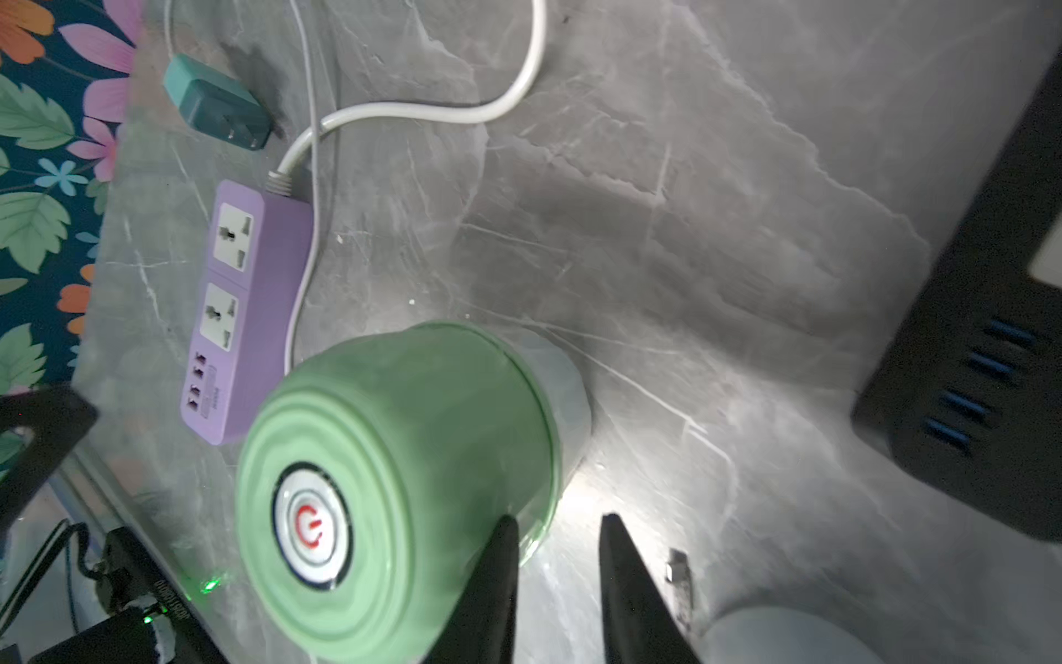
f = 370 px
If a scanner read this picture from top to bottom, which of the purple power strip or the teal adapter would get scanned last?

the purple power strip

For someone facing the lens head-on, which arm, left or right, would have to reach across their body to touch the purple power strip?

left

